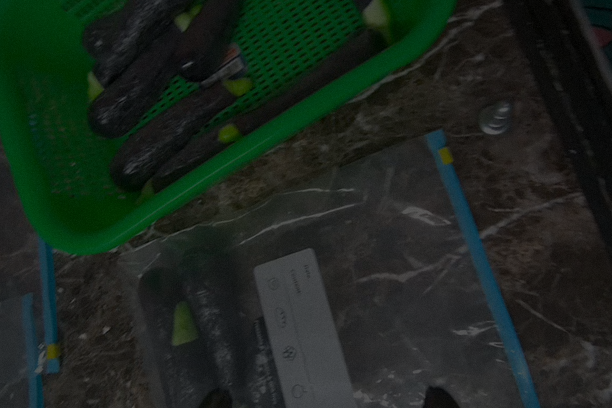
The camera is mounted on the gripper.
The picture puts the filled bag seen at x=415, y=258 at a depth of 0.324 m.
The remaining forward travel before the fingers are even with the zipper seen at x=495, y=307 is 0.172 m.
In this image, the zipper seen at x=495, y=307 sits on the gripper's right.
